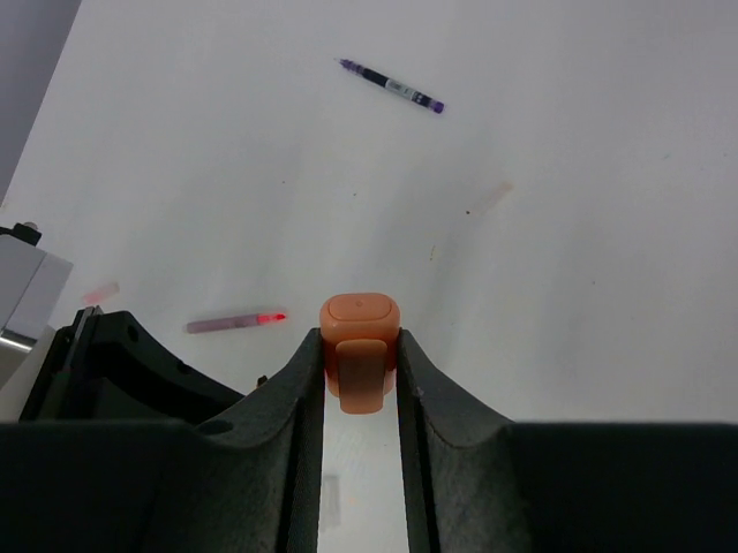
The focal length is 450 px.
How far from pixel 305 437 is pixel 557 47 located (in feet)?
1.356

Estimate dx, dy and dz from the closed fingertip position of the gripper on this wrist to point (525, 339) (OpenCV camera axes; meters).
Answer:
(0.127, 0.028, 0.206)

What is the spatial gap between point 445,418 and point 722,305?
0.344 metres

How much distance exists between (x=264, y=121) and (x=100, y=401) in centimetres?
35.1

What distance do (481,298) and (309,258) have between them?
158 millimetres

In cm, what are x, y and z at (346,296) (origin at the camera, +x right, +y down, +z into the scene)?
(-0.6, 0.6, 13.3)

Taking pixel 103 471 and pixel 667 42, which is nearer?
pixel 103 471

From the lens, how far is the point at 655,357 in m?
0.328

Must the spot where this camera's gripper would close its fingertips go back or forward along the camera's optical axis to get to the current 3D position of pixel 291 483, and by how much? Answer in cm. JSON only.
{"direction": "back", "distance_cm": 7.5}

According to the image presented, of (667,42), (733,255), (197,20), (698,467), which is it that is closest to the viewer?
(698,467)

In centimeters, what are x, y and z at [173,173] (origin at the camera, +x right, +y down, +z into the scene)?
(-20.5, -11.1, 47.6)

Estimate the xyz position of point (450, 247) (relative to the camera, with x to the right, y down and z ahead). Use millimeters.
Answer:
(71, -26, 383)

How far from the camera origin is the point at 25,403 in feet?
0.547

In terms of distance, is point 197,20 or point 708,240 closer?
point 708,240

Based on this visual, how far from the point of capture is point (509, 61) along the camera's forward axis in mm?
393

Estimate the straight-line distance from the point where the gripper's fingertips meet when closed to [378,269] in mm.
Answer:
250

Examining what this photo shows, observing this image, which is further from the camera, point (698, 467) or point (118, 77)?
point (118, 77)

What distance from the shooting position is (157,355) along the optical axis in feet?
0.693

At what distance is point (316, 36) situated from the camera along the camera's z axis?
45.2 cm

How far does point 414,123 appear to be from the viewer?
0.409m

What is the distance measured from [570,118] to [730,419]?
0.254m

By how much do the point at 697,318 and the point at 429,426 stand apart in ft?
1.118

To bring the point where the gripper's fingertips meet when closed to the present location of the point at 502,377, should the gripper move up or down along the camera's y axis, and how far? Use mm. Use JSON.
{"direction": "down", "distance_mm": 58}

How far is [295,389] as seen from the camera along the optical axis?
94mm

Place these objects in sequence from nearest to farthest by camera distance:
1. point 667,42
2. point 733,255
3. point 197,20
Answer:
point 733,255 → point 667,42 → point 197,20

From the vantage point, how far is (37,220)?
52.0 centimetres

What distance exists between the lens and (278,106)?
1.483 ft
